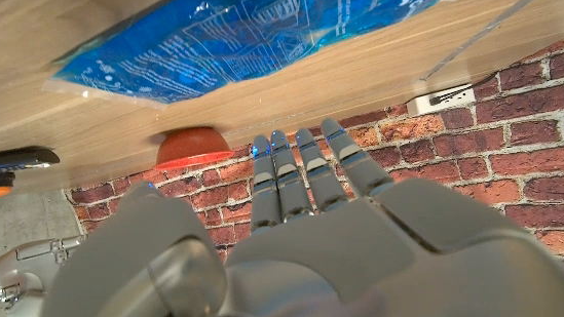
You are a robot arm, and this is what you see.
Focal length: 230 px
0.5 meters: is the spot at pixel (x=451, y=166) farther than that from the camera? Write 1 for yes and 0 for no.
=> 1
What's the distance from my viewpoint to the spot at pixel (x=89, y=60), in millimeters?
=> 145 millimeters
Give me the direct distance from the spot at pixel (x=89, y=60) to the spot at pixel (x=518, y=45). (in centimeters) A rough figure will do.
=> 60 centimeters
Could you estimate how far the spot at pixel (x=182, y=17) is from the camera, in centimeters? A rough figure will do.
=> 13 centimeters
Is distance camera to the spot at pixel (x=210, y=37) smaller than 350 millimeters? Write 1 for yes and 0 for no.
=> 1
